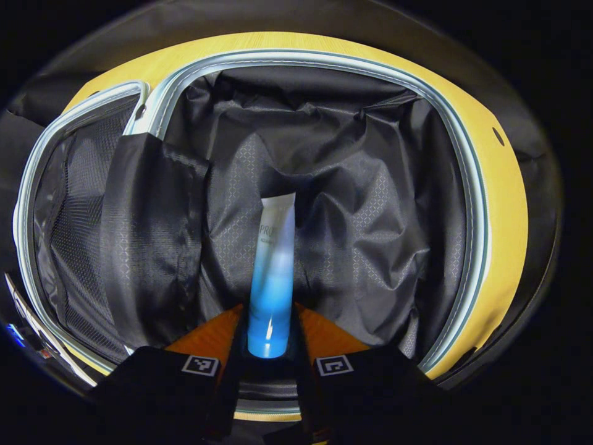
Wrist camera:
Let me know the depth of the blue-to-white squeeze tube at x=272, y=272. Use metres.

Depth: 0.112 m.

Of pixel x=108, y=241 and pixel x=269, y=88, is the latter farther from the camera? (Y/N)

Y

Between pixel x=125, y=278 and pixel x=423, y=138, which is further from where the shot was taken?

Pixel x=423, y=138, it's more distant.

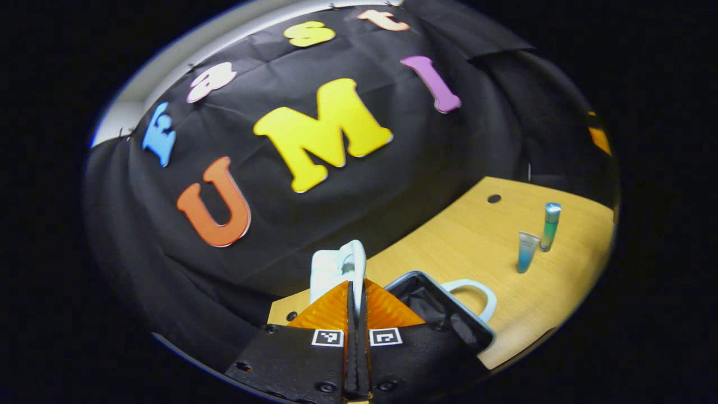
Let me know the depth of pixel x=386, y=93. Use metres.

Depth: 0.453 m.

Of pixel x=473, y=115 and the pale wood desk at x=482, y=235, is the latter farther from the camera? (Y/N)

N

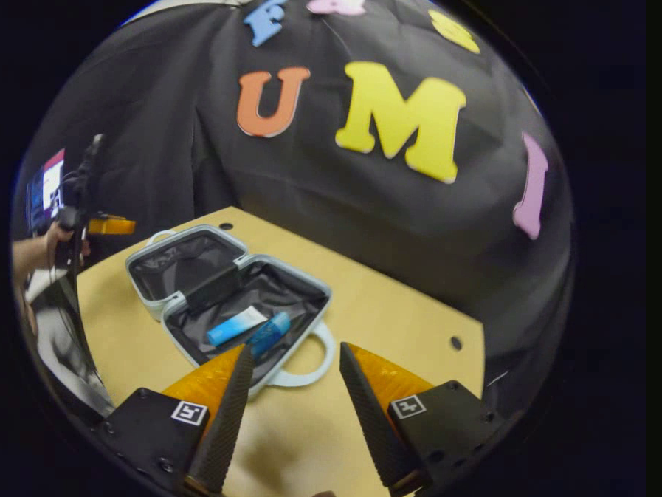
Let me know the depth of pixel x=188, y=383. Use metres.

Depth: 0.079 m.

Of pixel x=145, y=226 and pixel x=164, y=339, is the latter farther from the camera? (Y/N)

N

